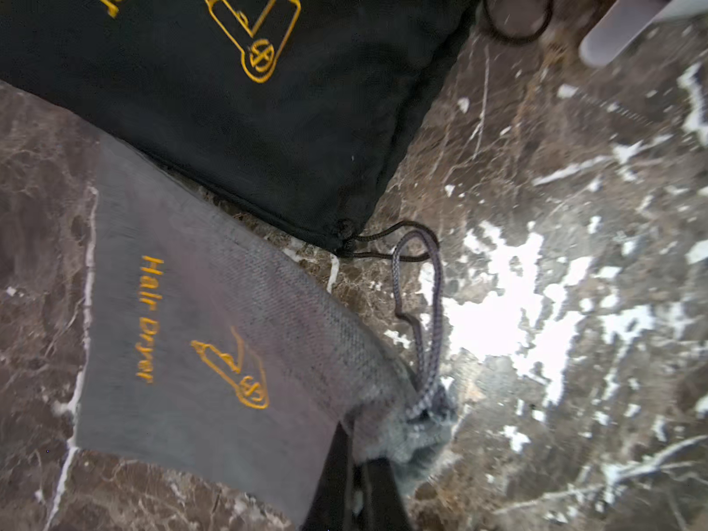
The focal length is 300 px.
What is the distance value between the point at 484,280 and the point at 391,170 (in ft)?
0.324

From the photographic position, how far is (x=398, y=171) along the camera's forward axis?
8.03 inches

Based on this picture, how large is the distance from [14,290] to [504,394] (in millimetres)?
361

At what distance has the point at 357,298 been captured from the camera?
21.5 cm

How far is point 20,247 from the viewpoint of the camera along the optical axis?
0.207 m

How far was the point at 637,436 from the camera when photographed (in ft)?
0.747

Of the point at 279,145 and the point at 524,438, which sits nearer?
the point at 279,145

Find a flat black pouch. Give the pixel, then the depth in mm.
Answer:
(216, 115), 188 mm

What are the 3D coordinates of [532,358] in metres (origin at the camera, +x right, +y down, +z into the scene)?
(0.133, 0.064, 0.220)

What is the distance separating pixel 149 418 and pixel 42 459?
0.342 feet

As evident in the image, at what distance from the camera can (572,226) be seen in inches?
8.18

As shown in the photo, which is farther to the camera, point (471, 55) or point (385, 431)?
point (471, 55)

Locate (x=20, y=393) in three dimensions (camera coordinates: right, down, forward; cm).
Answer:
(-24.7, 8.9, 22.1)

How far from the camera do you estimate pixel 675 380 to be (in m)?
0.222

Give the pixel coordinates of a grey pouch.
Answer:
[216, 331]

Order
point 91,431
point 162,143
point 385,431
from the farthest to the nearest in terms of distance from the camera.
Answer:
point 91,431 > point 162,143 > point 385,431

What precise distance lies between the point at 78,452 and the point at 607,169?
0.435m

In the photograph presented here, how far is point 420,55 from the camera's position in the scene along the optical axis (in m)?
0.174

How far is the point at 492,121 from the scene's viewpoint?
0.654 feet
